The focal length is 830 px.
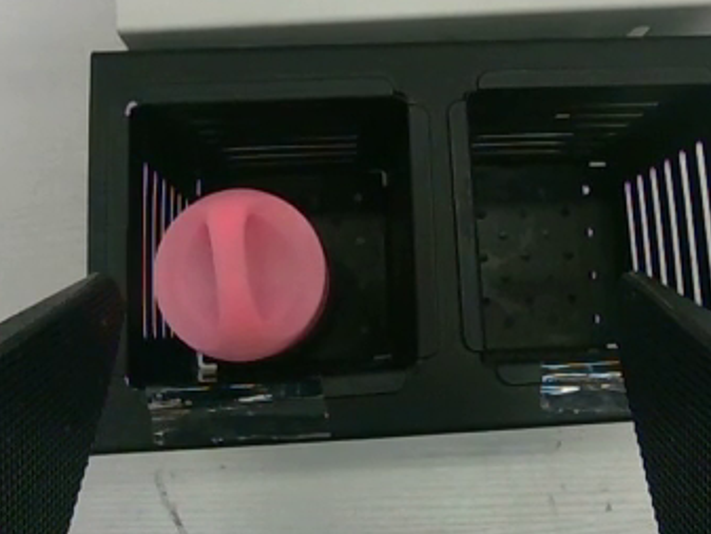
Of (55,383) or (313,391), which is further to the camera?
(313,391)

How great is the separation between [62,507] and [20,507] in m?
0.015

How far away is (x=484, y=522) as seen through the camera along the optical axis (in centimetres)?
34.1

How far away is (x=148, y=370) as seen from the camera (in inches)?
8.91

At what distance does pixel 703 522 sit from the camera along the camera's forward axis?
10.7cm

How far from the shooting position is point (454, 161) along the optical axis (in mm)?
221

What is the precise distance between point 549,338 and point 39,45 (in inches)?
9.84

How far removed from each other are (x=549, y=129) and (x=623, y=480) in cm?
15.7

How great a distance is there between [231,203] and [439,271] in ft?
0.195

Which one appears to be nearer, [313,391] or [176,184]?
[313,391]

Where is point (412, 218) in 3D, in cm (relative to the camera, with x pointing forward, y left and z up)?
(22.3, -1.6, 1.3)

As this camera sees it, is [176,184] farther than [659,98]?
Yes

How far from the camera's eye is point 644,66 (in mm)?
225

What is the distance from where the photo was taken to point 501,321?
0.325m

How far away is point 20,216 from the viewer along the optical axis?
350 mm

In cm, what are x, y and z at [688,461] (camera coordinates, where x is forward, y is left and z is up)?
(11.2, -4.5, -2.6)

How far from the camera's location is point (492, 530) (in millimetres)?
340

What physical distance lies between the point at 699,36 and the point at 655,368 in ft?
0.461

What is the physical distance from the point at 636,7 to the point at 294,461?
218mm

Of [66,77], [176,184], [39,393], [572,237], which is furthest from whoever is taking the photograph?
[66,77]

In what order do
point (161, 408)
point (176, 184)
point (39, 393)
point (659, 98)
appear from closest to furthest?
point (39, 393) → point (161, 408) → point (659, 98) → point (176, 184)

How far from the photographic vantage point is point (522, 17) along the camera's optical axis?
22.8 centimetres

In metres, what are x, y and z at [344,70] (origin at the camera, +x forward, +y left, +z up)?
(0.223, 0.003, 0.054)
